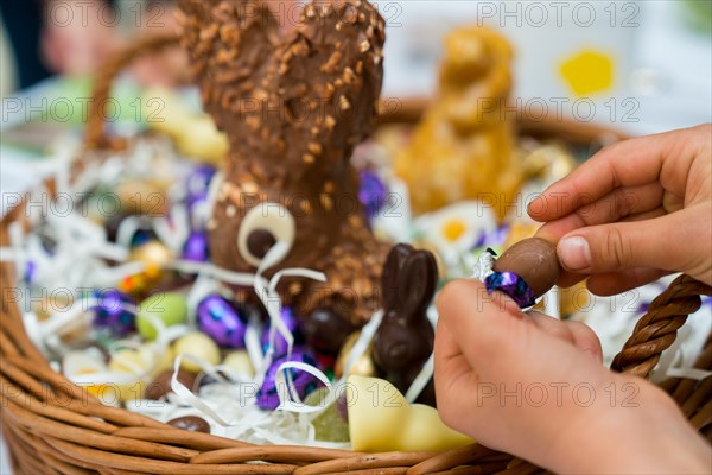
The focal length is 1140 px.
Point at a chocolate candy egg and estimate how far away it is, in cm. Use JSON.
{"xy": [532, 264], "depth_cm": 48.3}
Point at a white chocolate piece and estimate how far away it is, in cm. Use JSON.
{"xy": [394, 420], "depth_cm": 51.3}
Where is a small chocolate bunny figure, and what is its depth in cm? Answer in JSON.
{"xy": [406, 317], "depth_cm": 55.8}
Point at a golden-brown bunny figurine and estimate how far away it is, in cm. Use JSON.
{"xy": [466, 130], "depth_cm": 76.4}
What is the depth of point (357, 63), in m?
0.571
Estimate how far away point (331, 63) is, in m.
0.572
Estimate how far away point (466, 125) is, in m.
0.760
